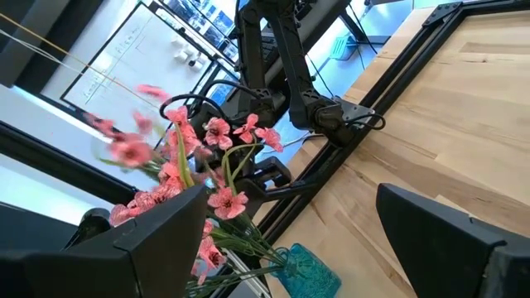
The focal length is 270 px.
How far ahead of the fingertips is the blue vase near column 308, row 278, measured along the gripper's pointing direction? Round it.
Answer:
22 centimeters.
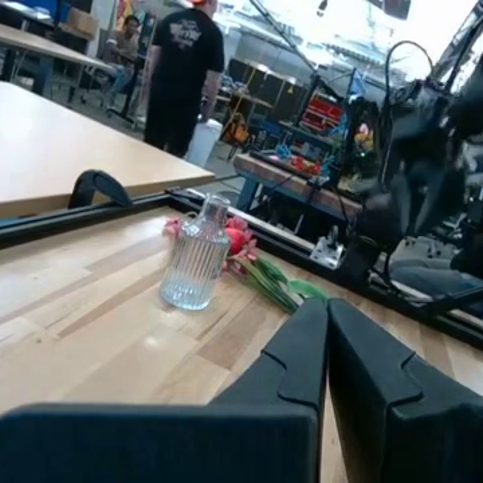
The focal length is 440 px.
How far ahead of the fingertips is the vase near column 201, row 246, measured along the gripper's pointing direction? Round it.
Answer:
35 centimeters.
